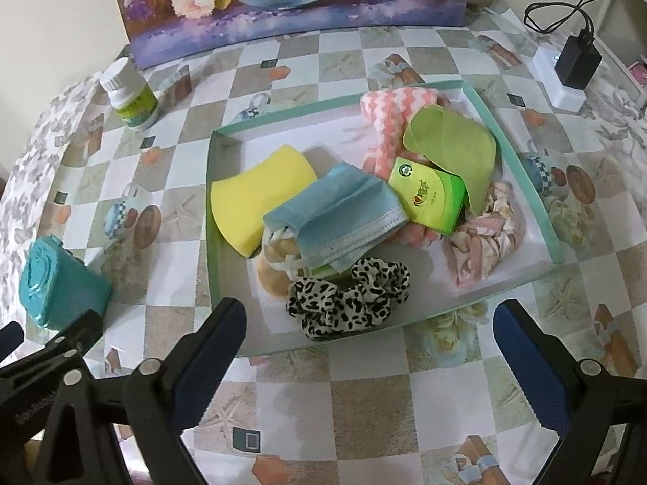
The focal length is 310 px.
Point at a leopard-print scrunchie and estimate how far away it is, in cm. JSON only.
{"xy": [328, 310], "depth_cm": 19.9}
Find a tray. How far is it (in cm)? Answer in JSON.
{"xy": [331, 130], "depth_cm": 33.9}
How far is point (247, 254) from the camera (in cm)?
26.2
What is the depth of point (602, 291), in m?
0.250
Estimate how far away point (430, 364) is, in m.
0.229
